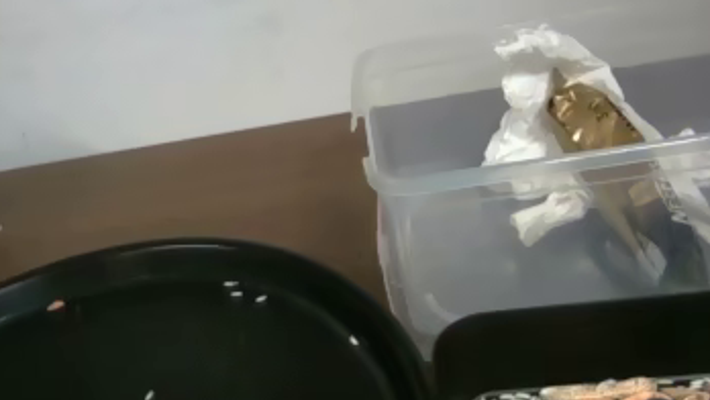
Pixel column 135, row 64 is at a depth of 599 millimetres.
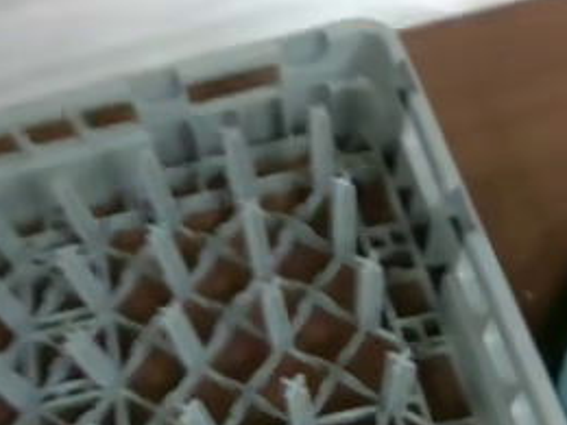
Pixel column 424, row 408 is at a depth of 404 millimetres.
